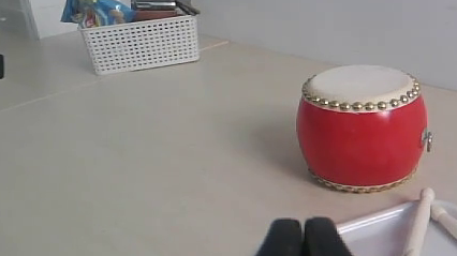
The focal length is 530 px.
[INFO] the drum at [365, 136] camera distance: 51.4cm
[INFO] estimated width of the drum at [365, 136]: 13.6cm
